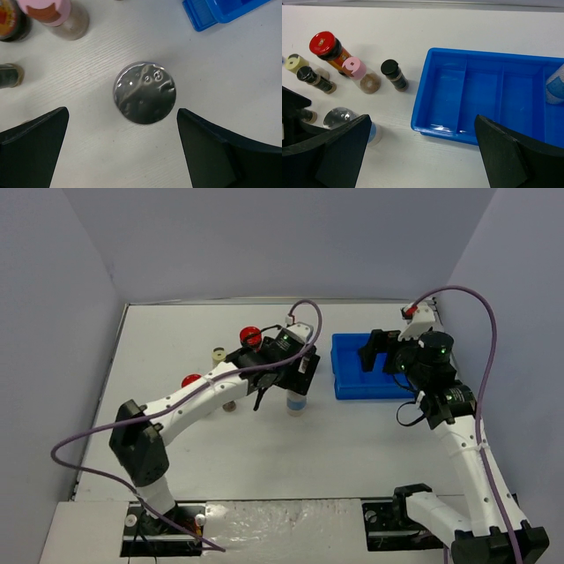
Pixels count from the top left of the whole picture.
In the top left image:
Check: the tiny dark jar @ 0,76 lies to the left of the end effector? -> yes
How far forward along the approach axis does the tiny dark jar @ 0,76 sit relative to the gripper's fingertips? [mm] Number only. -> 89
